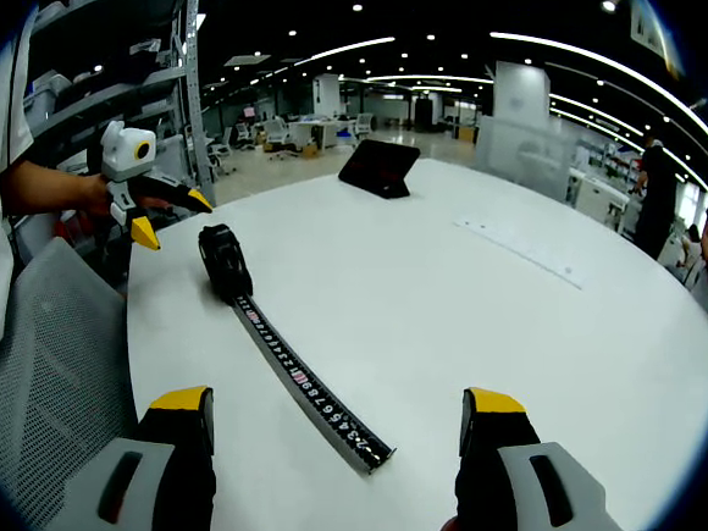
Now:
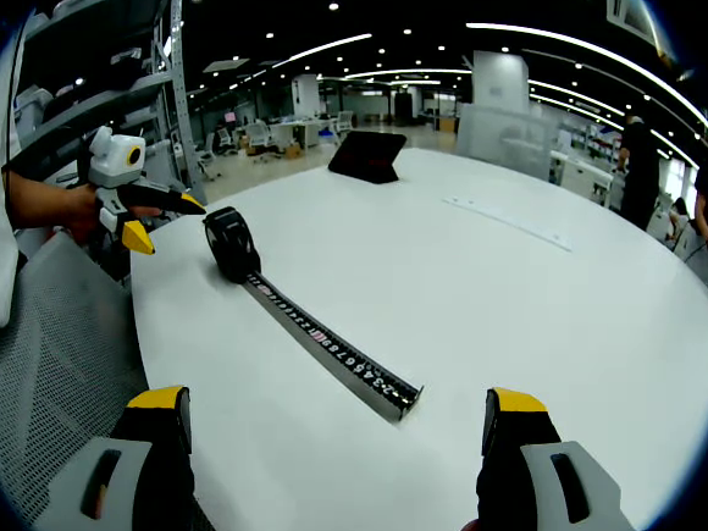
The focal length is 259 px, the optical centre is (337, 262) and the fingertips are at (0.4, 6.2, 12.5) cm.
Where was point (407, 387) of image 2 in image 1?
[380, 444]
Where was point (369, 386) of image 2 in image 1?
[342, 439]
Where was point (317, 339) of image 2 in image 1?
[298, 381]
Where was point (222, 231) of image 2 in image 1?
[213, 251]
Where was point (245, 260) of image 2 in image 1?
[237, 281]
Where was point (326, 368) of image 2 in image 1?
[304, 411]
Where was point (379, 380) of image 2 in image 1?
[353, 432]
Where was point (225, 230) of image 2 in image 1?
[216, 250]
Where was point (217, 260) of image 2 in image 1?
[210, 276]
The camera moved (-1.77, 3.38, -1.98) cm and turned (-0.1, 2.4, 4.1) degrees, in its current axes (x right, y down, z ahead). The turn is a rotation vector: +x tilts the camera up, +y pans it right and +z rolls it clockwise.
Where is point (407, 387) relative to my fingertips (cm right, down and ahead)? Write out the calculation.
Match in image 1: (380, 444)
Lens distortion: too large to triangulate
Depth by eye ≈ 17.1 cm
Right of the camera ≈ 5.1 cm
Down from the camera ≈ 9.3 cm
From the fingertips = (right, down, depth) - fingertips = (5.1, 9.3, 17.1) - (0.4, 6.2, 12.5) = (4.7, 3.1, 4.6) cm
Between the fingers? no
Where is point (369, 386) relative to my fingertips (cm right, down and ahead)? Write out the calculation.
Match in image 1: (342, 439)
Lens distortion: too large to triangulate
Depth by eye ≈ 18.1 cm
Right of the camera ≈ 2.4 cm
Down from the camera ≈ 9.4 cm
From the fingertips = (right, down, depth) - fingertips = (2.4, 9.4, 18.1) - (0.4, 6.2, 12.5) = (2.0, 3.2, 5.6) cm
Between the fingers? no
